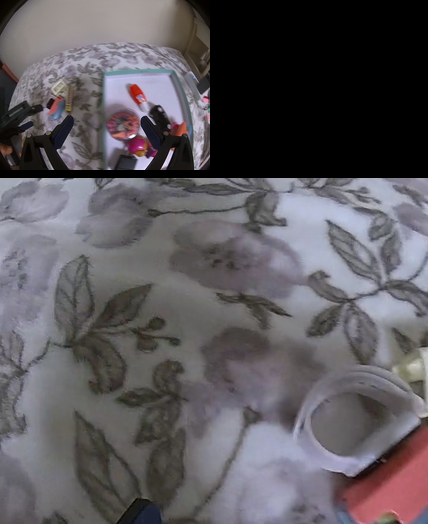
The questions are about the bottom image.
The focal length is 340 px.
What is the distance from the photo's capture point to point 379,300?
191 millimetres

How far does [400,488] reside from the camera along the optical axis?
0.128 metres

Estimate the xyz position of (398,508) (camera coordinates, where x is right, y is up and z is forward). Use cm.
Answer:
(8.0, -7.0, 12.5)

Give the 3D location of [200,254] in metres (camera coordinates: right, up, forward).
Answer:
(-0.009, 0.056, 0.195)

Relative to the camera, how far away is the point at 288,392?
0.541 ft

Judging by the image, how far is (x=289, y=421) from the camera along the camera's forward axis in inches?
6.28

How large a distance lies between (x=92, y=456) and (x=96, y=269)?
101mm

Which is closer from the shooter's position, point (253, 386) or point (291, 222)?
point (253, 386)

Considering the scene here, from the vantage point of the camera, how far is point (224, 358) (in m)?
0.170

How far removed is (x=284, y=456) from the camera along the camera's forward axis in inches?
6.01

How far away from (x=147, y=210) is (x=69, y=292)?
0.237 feet

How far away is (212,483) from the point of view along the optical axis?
0.147 metres

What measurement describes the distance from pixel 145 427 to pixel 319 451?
8.0cm

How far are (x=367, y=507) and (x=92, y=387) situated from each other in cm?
14.0

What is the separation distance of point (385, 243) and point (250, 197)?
9.7cm

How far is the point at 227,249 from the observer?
0.197 metres

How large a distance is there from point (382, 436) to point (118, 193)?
0.719 feet

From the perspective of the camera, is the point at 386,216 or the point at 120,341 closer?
the point at 120,341

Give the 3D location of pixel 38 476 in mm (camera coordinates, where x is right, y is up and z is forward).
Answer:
(-88, -54, 143)

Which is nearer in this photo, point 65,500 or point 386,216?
point 65,500

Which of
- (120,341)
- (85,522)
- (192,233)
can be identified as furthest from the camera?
(192,233)

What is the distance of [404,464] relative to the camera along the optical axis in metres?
0.133

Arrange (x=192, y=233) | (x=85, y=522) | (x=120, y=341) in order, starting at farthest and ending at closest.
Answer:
(x=192, y=233)
(x=120, y=341)
(x=85, y=522)
